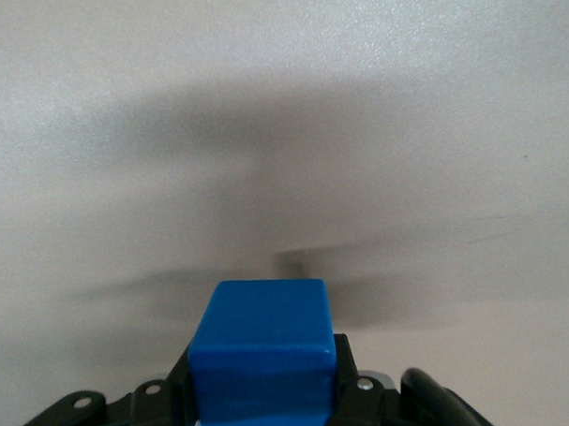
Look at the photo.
(1) Relative to the camera, is the surface at (438, 92) nearer than the surface at (127, 388)? Yes or no?
Solution: Yes.
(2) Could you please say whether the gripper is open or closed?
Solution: It isn't clear from this view whether the gripper is open or closed.
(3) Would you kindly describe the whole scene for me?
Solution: A smooth blue block-like object is at the bottom of the view, with black mechanical parts on either side of it. Behind it is a plain, pale greyish surface with soft, blurry shadows. No other separate objects are clearly visible.
(4) Compared to the blue block at (262, 354), how much farther from the lens is the surface at (336, 243), in inches?
Solution: 2.5 inches.
(5) Find the distance between the surface at (131, 313) and the camera. [inches]
Solution: 8.2 inches.
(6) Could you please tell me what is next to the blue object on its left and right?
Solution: Black mechanical parts are next to the blue object on both sides.
